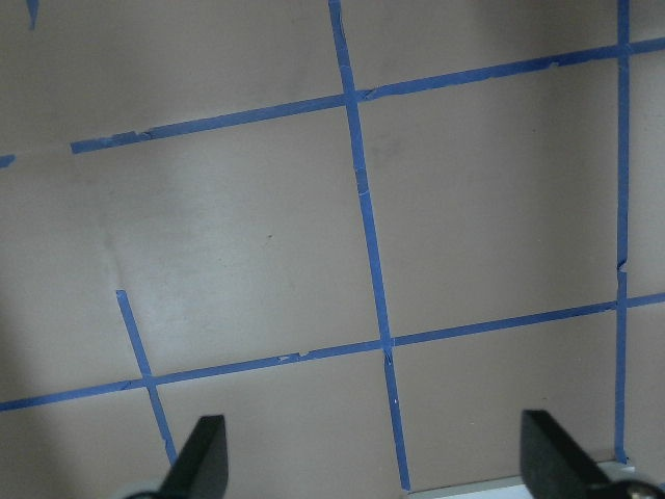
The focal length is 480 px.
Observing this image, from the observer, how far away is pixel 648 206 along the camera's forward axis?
17.74 inches

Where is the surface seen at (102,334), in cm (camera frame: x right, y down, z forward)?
(-23.0, 8.4, 47.8)

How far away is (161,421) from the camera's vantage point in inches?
20.09

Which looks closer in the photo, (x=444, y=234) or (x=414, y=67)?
(x=414, y=67)

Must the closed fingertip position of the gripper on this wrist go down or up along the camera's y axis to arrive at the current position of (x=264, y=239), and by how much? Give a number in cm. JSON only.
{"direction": "up", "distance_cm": 6.7}

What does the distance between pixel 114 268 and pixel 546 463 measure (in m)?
0.42

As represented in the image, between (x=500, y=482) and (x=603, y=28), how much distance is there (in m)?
0.47

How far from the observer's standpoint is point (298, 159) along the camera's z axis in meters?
0.43

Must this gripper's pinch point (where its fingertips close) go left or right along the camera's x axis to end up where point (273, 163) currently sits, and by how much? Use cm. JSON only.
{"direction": "left", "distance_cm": 6.6}

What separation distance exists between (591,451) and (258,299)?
15.97 inches

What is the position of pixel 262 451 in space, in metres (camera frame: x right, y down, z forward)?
(-0.079, 0.219, 0.525)

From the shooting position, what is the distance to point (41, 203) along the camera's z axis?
0.44 meters

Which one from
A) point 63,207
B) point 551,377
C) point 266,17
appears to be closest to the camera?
point 266,17

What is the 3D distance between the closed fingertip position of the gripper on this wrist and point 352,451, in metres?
0.40

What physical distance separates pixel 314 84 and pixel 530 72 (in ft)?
0.61

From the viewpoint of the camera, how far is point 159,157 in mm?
428

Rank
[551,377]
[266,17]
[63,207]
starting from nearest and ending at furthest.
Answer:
[266,17]
[63,207]
[551,377]

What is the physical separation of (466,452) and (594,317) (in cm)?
20.0

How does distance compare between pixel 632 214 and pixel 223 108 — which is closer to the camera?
pixel 223 108

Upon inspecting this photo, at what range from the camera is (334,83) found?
1.352ft

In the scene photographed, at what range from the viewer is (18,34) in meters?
0.40

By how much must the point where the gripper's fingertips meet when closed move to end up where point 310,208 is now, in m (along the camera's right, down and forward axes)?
(-0.034, -0.095, 0.284)

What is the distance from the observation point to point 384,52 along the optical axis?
1.330 feet

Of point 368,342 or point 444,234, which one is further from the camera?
point 368,342

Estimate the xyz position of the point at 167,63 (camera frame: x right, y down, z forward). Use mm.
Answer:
(-140, -156, 405)

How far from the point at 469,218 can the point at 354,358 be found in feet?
0.59

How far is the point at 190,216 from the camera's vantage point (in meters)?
0.44
